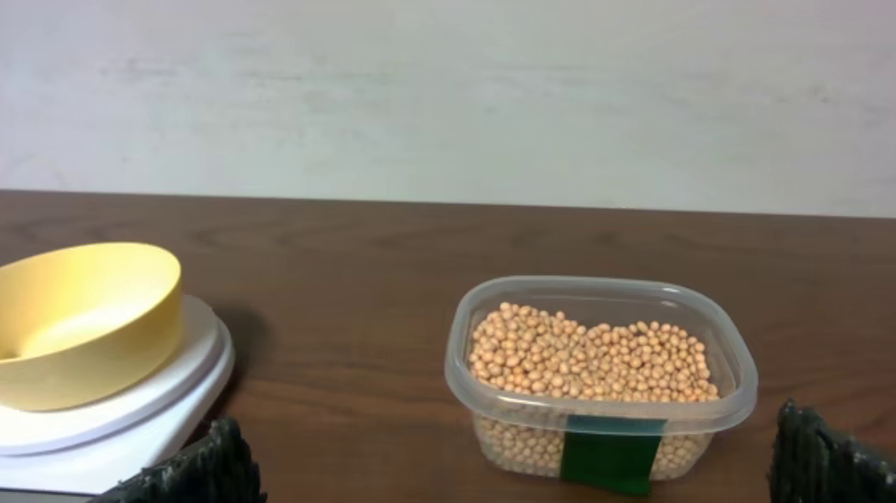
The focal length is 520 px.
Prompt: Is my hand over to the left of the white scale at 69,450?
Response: no

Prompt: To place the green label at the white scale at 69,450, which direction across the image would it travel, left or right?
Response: left

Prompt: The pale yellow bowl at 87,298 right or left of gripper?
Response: left

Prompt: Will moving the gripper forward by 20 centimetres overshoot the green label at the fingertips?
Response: yes

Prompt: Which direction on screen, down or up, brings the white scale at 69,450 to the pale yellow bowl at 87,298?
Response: up

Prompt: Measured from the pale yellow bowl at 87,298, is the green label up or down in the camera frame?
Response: down

